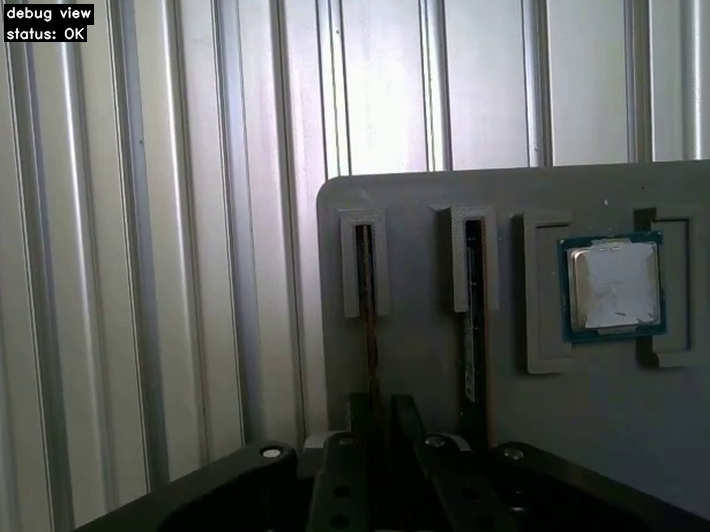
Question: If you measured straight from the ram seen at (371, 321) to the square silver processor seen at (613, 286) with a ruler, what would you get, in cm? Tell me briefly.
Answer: It's about 8.7 centimetres.

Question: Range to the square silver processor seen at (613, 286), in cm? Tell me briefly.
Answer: That's 16.2 centimetres.

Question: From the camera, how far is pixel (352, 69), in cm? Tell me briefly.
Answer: About 17.7 centimetres.

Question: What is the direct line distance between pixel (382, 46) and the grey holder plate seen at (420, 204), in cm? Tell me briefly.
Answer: Approximately 6.4 centimetres.

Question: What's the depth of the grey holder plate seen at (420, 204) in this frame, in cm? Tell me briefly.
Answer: Maybe 17.1 centimetres.

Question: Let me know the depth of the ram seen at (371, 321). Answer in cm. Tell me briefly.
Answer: 16.6 centimetres from the camera.

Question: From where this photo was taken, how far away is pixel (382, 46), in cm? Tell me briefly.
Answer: Roughly 17.7 centimetres.

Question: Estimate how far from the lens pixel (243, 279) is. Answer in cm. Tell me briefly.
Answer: About 18.0 centimetres from the camera.

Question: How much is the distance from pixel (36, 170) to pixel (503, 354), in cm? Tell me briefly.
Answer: Best guess: 19.7 centimetres.

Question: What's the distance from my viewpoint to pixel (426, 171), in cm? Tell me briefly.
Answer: Pixel (426, 171) sits about 17.7 centimetres away.

